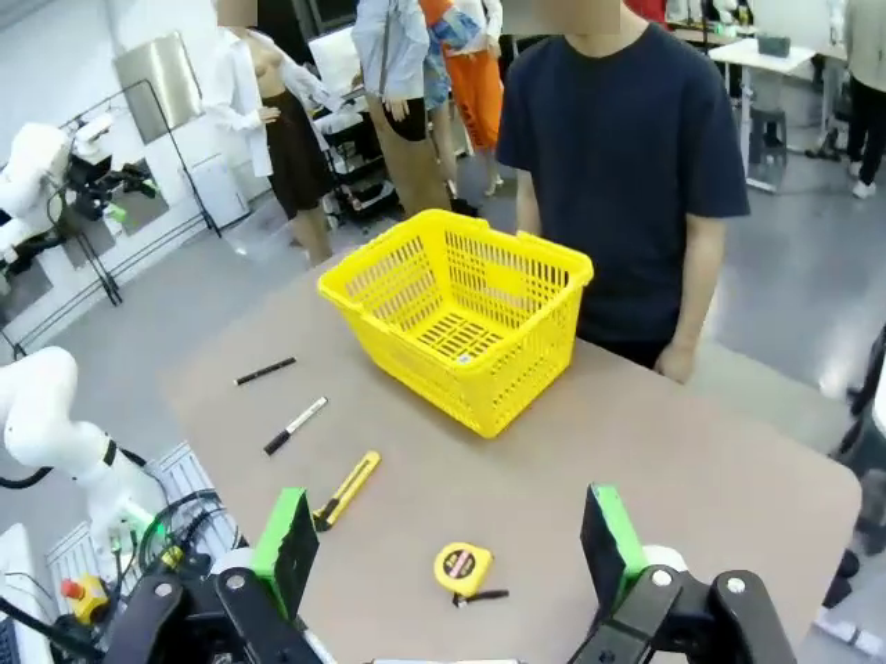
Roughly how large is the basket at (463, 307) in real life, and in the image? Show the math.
Actual size ≈ 36.4 cm
Opposite edges: (377, 240), (565, 367)
Apparent size = √((565 − 377)² + (367 − 240)²) = 227 px
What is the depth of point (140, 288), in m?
3.504
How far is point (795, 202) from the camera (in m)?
2.564
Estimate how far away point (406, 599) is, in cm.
55.1
